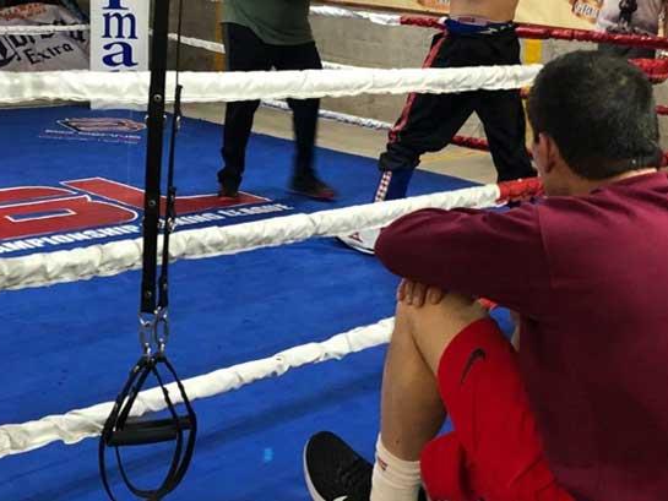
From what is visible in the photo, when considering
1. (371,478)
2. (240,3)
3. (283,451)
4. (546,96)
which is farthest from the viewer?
(240,3)

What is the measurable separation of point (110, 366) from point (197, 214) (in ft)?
4.78

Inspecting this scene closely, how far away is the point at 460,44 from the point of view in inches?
127

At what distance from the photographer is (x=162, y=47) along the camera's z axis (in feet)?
4.83

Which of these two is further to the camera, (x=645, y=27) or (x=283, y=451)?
(x=645, y=27)

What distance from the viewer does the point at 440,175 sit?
16.6 ft

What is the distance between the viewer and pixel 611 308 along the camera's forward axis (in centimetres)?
132

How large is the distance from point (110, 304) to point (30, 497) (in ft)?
3.47

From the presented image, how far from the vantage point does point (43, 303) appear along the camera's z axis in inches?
113

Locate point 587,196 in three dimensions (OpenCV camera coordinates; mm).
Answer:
(312, -66, 1374)

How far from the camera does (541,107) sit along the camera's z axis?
57.5 inches

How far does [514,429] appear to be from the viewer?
1459 mm

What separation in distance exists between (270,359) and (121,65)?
379cm

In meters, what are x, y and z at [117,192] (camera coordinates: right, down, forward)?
(-0.80, -0.21, 4.17)

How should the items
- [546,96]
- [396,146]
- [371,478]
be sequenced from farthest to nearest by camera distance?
[396,146], [371,478], [546,96]

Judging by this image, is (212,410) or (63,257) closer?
(63,257)

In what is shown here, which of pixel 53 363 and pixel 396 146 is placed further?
pixel 396 146

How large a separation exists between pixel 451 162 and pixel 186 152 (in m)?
1.29

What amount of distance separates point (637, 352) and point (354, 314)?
164cm

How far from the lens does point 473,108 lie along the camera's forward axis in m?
3.27

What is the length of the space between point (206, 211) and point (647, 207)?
2723 mm

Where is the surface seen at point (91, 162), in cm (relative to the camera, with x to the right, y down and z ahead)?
(-102, -37, 473)

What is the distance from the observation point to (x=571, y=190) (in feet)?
4.81
